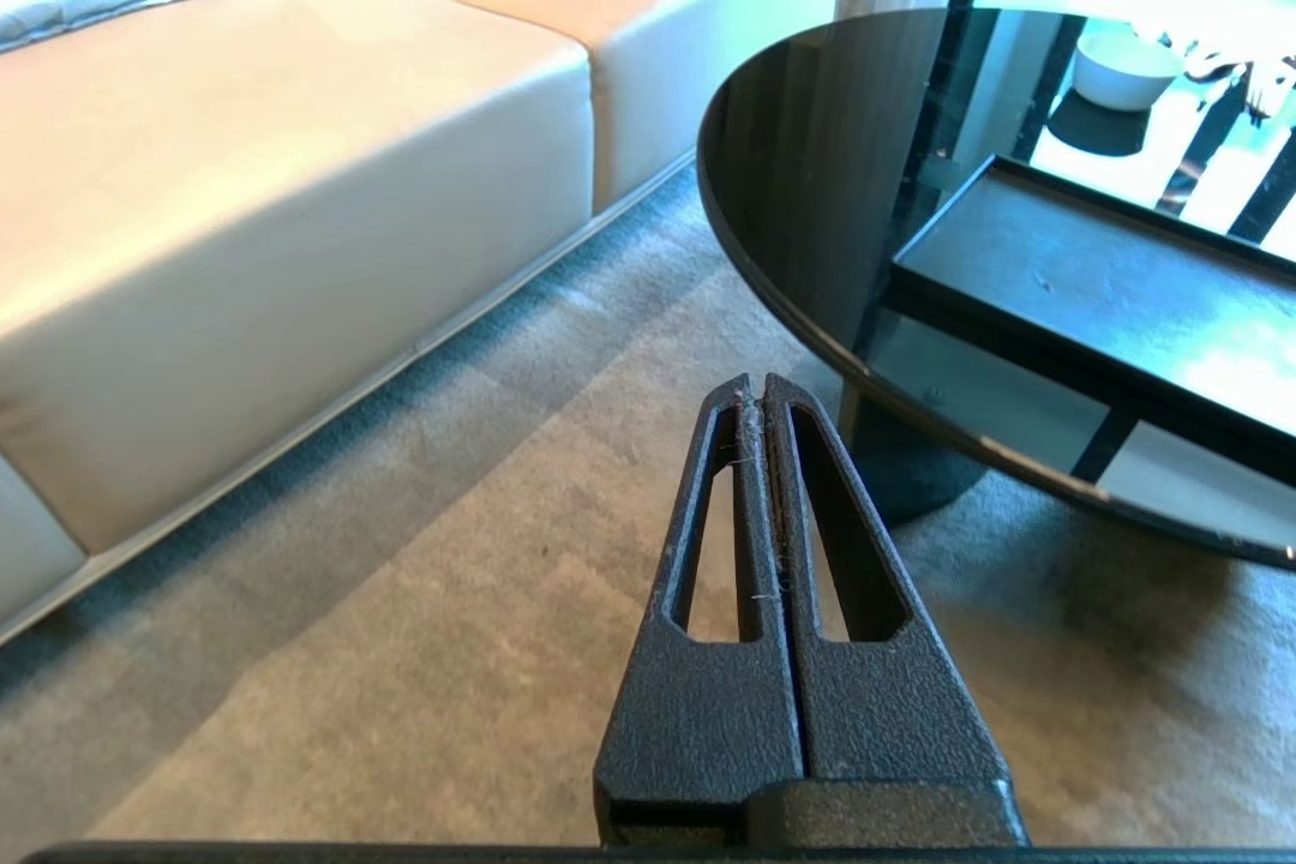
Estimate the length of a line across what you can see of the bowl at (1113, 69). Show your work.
True span: about 10.7 cm
Edge pixels: (1074, 62), (1172, 81)
Span in pixels = sqrt((1172 - 1074)^2 + (81 - 62)^2) = 100 px
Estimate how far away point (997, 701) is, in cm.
86.6
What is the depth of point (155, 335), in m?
0.690
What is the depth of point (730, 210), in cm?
70.2
